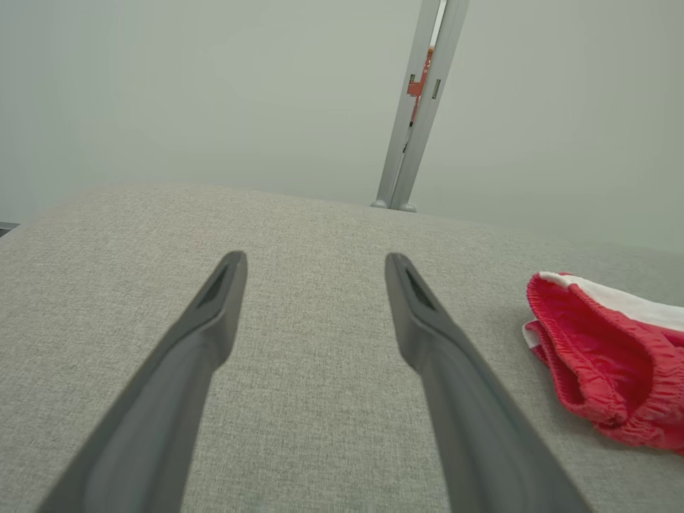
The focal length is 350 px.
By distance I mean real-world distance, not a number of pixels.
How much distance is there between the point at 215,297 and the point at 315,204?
353 millimetres

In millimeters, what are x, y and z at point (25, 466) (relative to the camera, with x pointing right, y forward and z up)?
(-152, 149, -102)

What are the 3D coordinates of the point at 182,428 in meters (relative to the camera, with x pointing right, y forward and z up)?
(-0.029, 0.061, -0.032)

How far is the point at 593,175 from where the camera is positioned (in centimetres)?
77.9

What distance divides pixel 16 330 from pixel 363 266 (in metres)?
0.265

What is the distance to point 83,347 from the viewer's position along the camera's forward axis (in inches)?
8.02

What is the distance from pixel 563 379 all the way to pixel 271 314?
190 millimetres

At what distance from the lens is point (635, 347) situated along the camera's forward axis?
0.713 ft

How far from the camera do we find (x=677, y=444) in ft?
0.684

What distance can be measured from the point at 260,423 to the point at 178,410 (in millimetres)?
143

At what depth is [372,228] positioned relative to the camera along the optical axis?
39.2 centimetres

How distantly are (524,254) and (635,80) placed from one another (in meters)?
0.553

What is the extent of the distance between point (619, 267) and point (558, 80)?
16.92 inches

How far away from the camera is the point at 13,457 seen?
150mm

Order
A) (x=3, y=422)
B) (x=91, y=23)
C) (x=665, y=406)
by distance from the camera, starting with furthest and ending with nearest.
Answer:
(x=91, y=23)
(x=665, y=406)
(x=3, y=422)

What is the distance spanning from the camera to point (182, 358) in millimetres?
68

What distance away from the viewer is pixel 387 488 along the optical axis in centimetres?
17.7

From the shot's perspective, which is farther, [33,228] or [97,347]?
[33,228]

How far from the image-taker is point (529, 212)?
819 mm

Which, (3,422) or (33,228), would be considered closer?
(3,422)

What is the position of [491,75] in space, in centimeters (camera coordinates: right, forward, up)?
(27.7, 65.6, 33.6)

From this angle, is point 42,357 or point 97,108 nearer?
point 42,357

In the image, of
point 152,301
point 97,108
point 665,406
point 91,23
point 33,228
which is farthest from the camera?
point 97,108
